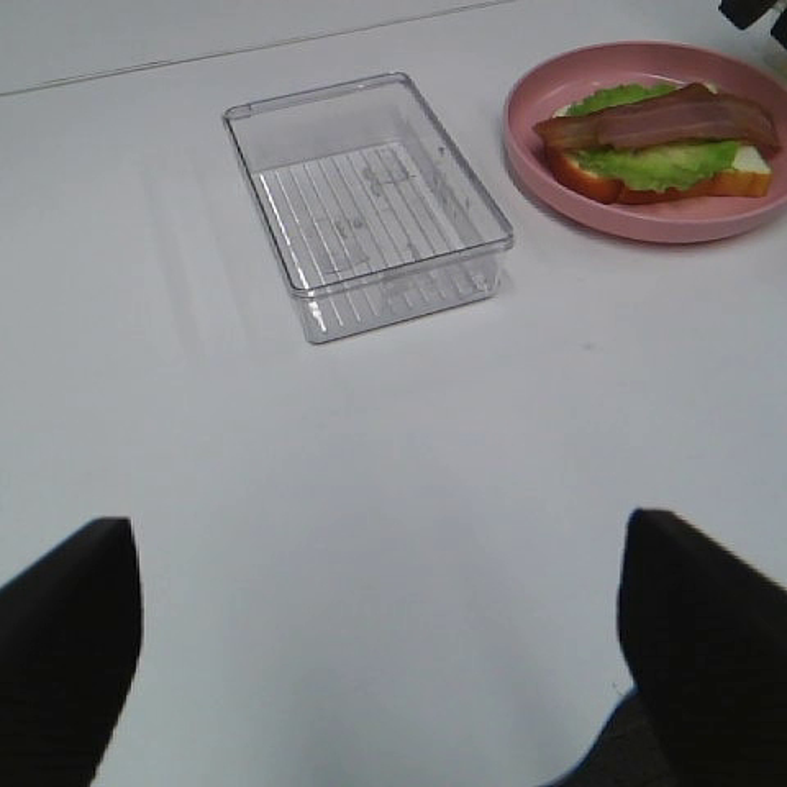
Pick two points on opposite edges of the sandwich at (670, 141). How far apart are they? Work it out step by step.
Physical size: about 15.4 cm
Edges: (544, 150), (777, 134)
Apparent size = sqrt((777 - 544)^2 + (150 - 134)^2) = 234 px
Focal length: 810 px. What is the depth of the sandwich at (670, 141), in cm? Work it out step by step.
Depth = focal length * physical size / apparent size = 810 * 15.4 / 234 = 53.3 cm
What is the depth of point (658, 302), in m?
0.489
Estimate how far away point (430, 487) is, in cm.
40.8
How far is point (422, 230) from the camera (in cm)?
53.6
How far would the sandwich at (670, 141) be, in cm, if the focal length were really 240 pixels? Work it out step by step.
Depth = focal length * physical size / apparent size = 240 * 15.4 / 234 = 15.8 cm
